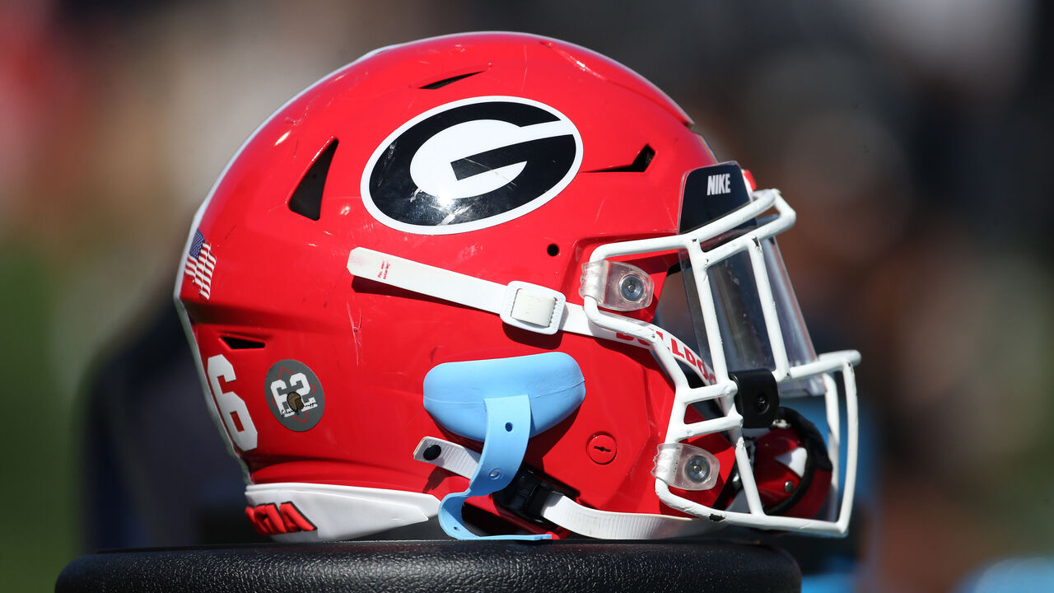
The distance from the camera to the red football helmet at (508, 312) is 57 centimeters.
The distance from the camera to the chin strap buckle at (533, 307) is 57 centimeters.
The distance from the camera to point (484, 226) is 58 centimeters.
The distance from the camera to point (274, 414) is 61 centimeters.
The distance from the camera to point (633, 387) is 59 centimeters.
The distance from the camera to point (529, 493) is 59 centimeters.
